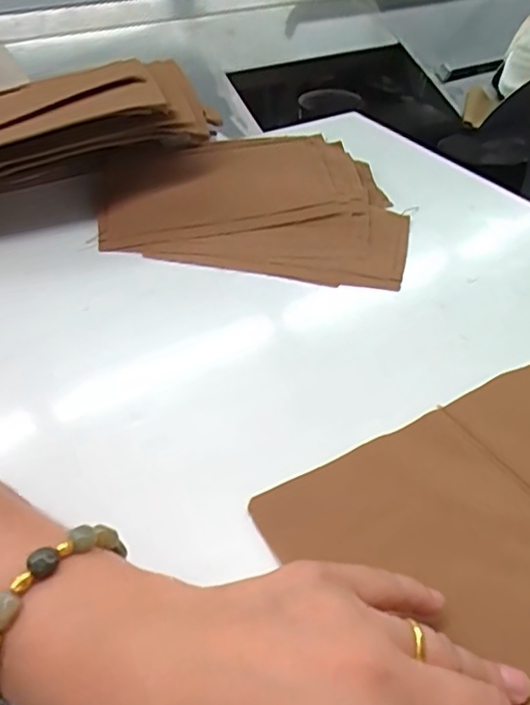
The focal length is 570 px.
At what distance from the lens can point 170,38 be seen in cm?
97.3

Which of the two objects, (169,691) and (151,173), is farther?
(151,173)

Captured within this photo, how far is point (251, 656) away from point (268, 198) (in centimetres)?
38.7

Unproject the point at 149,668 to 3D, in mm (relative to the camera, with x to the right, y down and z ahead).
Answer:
(-36, 98, 177)

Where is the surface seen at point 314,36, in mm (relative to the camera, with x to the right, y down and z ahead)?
(87, -557, 1000)

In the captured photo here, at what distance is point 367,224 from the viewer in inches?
18.95

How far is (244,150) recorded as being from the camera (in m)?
0.53

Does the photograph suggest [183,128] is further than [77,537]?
Yes

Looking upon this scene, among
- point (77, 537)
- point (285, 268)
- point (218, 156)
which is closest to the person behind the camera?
point (77, 537)

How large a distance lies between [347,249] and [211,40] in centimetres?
61.0

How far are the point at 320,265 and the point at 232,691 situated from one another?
1.098ft

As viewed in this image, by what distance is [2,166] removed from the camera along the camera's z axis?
0.46 meters

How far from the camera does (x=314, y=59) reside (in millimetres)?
941

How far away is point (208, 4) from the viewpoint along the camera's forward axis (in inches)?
33.60

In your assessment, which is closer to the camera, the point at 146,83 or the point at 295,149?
the point at 146,83

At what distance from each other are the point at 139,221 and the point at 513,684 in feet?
1.35

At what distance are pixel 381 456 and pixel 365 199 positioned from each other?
267mm

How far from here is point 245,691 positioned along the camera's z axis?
171 mm

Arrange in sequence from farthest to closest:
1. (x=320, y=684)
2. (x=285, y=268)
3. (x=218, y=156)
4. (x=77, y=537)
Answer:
(x=218, y=156) > (x=285, y=268) > (x=77, y=537) > (x=320, y=684)

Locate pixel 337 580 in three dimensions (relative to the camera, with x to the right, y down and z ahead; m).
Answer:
(0.027, 0.084, 0.210)

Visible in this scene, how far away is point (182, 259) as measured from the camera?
0.46 meters

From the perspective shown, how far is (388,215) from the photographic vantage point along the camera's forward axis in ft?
1.63

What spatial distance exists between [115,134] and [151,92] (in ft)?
0.15
